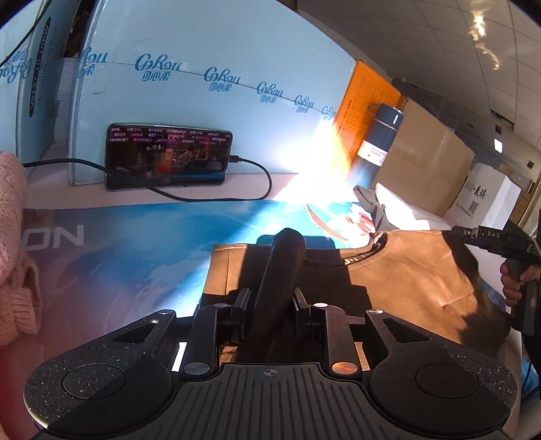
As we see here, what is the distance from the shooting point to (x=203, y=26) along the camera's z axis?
20.1 centimetres

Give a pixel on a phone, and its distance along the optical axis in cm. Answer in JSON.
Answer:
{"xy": [169, 156], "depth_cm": 26.4}

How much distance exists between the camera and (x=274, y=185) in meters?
0.404

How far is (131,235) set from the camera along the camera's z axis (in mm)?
191

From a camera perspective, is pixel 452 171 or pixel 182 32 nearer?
pixel 182 32

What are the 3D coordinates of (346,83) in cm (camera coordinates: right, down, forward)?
(15.2, -30.6, 43.5)

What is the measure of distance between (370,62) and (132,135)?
5923mm

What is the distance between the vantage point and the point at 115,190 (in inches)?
9.22

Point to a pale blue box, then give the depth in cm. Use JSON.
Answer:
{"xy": [210, 102], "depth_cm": 27.2}

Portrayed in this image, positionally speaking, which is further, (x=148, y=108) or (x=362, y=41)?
(x=362, y=41)

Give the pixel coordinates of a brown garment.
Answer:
(399, 271)

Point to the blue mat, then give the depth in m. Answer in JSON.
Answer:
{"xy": [135, 257], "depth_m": 0.173}

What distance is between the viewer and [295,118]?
1.308 ft

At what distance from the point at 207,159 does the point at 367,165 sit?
39.3cm

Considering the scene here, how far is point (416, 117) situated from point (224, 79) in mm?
535

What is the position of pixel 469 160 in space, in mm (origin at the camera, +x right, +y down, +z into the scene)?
(694, -255, 659)

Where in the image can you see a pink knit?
(14, 250)

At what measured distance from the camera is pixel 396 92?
52.0 centimetres

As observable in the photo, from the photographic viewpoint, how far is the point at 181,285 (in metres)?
0.170

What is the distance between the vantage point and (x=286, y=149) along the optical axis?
435 mm

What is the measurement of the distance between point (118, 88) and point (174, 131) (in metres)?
0.087

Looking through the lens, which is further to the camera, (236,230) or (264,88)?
(264,88)
